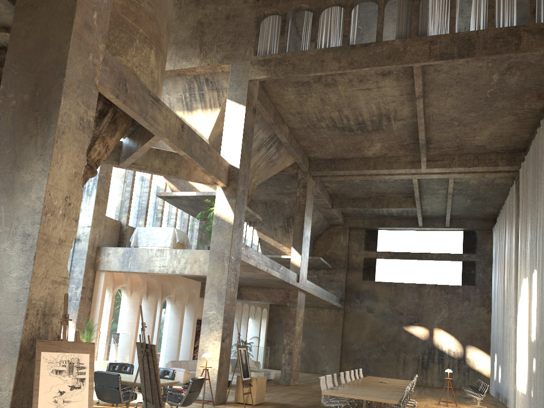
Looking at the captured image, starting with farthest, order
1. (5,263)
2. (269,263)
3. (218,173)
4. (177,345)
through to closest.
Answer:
(177,345), (269,263), (218,173), (5,263)

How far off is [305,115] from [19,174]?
1181cm

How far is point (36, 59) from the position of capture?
661 cm

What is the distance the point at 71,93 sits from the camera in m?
6.44

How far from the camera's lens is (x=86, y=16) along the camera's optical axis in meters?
6.79

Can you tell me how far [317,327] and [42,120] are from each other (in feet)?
76.9

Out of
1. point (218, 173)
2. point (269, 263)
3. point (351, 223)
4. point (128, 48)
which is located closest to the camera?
point (128, 48)

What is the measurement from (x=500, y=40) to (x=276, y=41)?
19.0 ft

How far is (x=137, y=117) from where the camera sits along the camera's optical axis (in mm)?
9399

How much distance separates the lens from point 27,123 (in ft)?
20.8

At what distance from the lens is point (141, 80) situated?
9.58 metres

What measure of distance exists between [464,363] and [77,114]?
79.8 ft

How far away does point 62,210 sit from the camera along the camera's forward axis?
6.17 m

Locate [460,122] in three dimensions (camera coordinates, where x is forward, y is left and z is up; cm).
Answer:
(1628, -622, 264)

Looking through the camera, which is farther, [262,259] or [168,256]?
[262,259]

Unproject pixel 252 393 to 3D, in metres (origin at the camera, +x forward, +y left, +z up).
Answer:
(12.09, 0.52, -4.97)

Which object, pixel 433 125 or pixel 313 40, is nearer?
pixel 313 40

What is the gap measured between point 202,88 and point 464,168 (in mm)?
10234

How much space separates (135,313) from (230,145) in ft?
21.9

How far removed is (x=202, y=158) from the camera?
11.7 metres

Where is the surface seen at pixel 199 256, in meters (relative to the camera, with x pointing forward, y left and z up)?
(13.18, 2.01, -1.46)

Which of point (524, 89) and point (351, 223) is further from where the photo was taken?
point (351, 223)

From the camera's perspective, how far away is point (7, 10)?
790 cm
